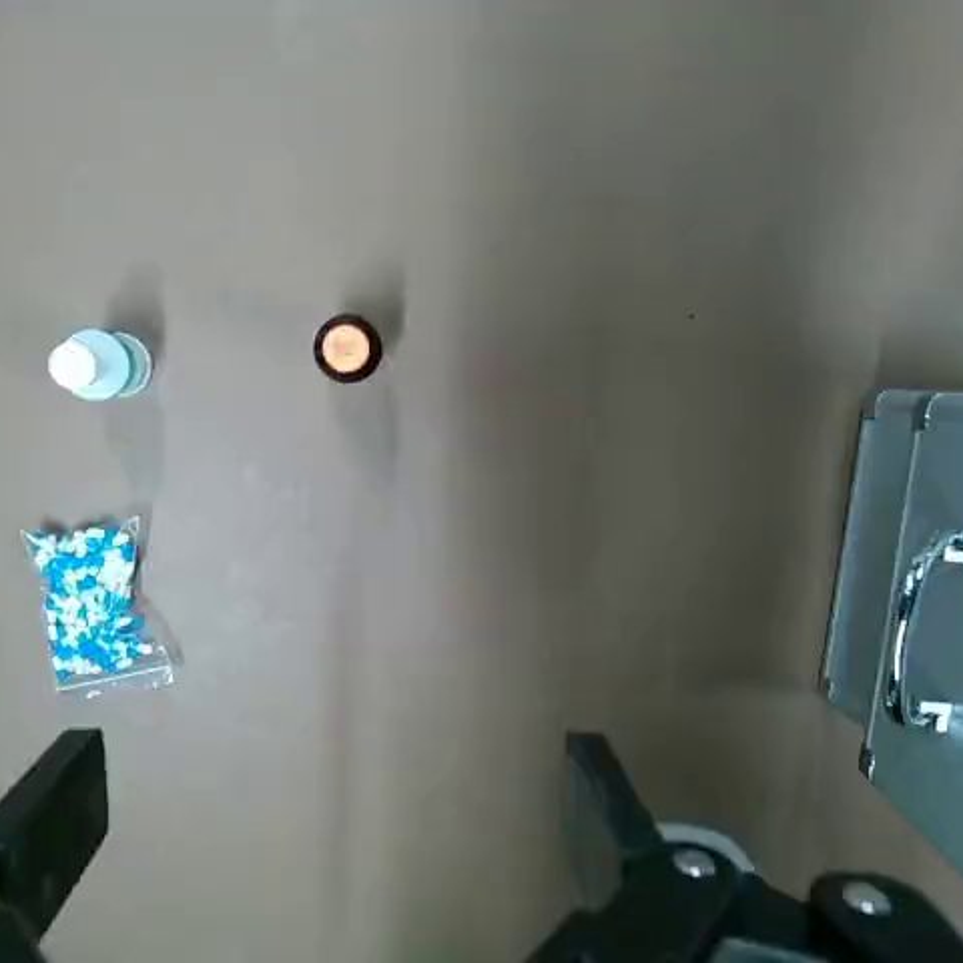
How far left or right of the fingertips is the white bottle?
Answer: Left 174 mm
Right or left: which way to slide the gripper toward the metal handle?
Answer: Right
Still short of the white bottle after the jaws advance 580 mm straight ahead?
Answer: Nope
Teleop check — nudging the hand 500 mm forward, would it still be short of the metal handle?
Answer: Nope
